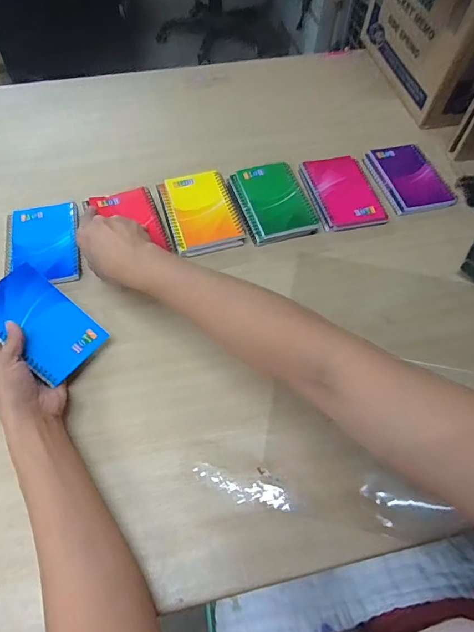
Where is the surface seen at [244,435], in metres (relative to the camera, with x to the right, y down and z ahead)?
(0.008, 0.125, 0.455)

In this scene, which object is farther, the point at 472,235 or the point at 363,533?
the point at 472,235

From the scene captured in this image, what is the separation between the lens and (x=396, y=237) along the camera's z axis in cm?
60.1

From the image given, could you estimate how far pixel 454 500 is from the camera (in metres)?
0.262

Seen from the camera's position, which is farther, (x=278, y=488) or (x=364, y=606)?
(x=364, y=606)

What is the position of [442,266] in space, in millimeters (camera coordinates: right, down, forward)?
(275, -68, 572)

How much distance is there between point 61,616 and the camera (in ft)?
1.075

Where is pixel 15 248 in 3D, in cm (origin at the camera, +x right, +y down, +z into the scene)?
(-29.8, -9.1, 55.1)

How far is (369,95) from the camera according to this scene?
2.562 feet

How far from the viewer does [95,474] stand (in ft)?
1.406

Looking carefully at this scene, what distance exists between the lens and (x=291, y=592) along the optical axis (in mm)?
526

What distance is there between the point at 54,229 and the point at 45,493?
34.6cm

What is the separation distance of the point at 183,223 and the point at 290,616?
491 millimetres

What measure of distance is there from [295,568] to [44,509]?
0.751ft

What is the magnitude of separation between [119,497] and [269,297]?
0.247 meters

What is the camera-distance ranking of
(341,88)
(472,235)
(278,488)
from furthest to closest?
(341,88) > (472,235) > (278,488)

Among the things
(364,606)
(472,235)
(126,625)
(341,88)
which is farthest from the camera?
(341,88)

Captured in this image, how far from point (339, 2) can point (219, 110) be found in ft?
5.104

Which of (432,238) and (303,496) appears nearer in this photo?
(303,496)

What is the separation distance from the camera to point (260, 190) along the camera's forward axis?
2.015ft

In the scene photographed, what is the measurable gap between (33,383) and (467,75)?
74.7 cm

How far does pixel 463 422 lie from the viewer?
0.262m

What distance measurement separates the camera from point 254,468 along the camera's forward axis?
439 millimetres
